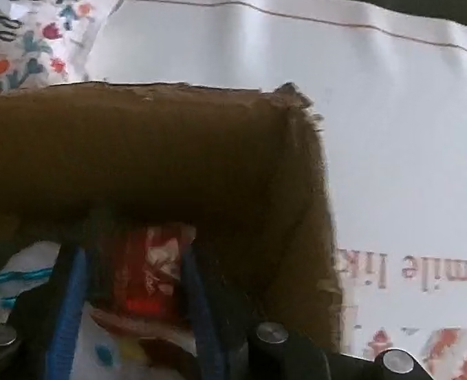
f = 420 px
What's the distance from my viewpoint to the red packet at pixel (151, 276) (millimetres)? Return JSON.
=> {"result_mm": 110}
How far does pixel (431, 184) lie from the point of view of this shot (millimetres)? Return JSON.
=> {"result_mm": 312}
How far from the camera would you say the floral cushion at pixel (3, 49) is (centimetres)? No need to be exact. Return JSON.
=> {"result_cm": 26}
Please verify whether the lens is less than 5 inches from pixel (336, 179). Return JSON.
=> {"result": false}
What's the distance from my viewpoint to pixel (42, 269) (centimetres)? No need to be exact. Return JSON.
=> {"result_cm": 19}
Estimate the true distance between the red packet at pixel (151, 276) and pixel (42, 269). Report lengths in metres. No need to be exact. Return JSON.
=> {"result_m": 0.11}
